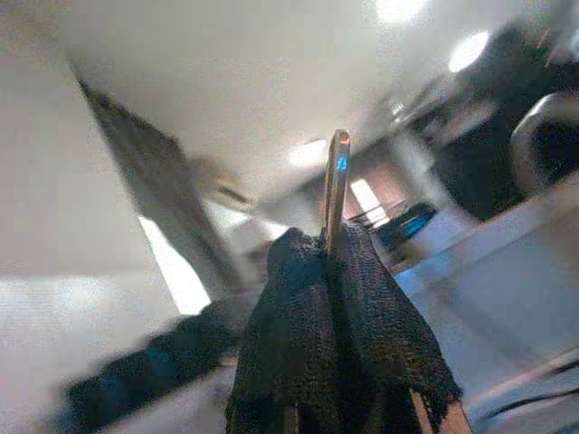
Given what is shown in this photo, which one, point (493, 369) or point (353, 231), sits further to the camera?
point (493, 369)

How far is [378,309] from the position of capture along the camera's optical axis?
63mm

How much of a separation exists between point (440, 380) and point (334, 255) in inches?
1.28

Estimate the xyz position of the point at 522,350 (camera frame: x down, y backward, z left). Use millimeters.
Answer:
(174, -479, -303)

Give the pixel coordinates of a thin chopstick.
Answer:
[336, 176]

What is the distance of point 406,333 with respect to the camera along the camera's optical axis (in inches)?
2.37

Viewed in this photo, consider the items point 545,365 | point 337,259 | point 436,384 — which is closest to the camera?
point 436,384

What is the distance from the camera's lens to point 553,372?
1.520ft

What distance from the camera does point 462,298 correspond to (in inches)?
19.53

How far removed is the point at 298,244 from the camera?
0.274 ft

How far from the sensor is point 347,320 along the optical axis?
0.065 metres

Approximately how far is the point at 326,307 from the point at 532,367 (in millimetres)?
541

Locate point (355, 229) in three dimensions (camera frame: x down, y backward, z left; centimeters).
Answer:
(0.2, -8.5, -1.5)

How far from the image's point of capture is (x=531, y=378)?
1.547 feet

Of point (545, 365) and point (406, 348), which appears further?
point (545, 365)

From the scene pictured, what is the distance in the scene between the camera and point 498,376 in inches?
19.05
